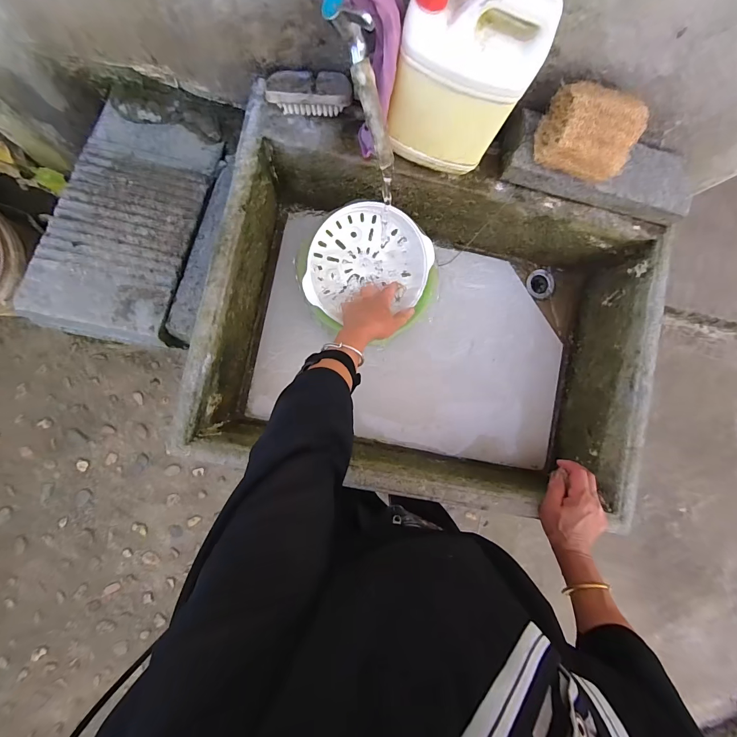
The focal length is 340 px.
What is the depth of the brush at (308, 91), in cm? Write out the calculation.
Opposite edges: (264, 93), (352, 94)
Actual span across the line of sight ≈ 12.6 cm
Span in the image = √((352 − 264)² + (94 − 93)²) = 88 px
Distance = focal length × actual span / span in the image = 340 × 12.6 / 88 = 48.7 cm
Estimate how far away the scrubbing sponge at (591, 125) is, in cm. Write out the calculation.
Opposite edges: (542, 115), (633, 147)
Actual span across the line of sight ≈ 12.7 cm
Span in the image = √((633 − 542)² + (147 − 115)²) = 96 px
Distance = focal length × actual span / span in the image = 340 × 12.7 / 96 = 45.0 cm
